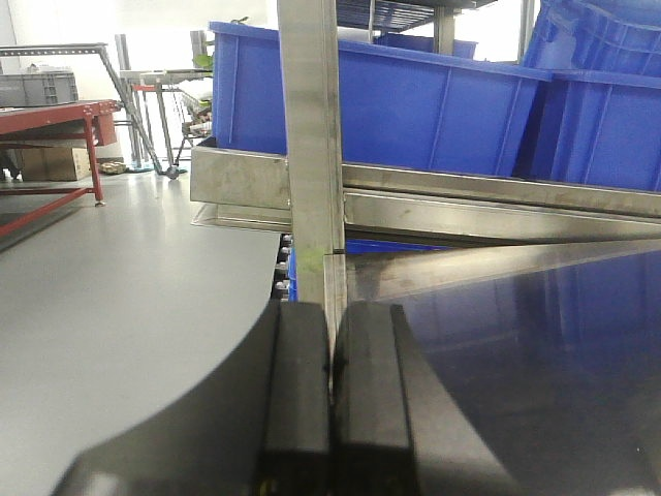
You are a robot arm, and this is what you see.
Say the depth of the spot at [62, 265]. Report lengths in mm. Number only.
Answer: 2474
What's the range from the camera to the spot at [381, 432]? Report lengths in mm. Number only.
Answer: 73
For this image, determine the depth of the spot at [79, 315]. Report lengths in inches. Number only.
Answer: 76.7
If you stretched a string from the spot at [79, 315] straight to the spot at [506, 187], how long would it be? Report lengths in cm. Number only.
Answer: 177.6
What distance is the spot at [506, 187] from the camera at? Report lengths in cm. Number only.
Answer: 64.3
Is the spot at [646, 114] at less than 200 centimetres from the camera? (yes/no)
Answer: yes
